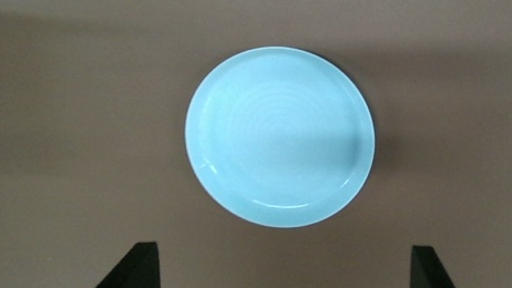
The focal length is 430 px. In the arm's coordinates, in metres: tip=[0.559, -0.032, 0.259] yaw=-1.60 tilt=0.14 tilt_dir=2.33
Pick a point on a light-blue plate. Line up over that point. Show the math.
Light-blue plate: at (279, 134)
Going straight down, the gripper lands at: (330, 104)
Gap right in the picture ≈ -0.051 m
Gap up in the picture ≈ -0.032 m
Picture right, in the arm's axes = (cos(yaw), sin(yaw)) = (cos(-1.60), sin(-1.60)) = (-0.029, -1.000)
Picture up, in the arm's axes = (-sin(yaw), cos(yaw)) = (1.000, -0.029)
Move = gap right × picture right + gap up × picture up = -0.051 × (-0.029, -1.000) + (-0.032) × (1.000, -0.029) = (-0.031, 0.052) m
New position = tip + move = (0.559, -0.032) + (-0.031, 0.052) = (0.528, 0.020) m
Length of the move = √((-0.031)² + 0.052²) = 0.061 m
Lined up to begin with (within 0.02 m)? 0.061 ≥ 0.02, so no
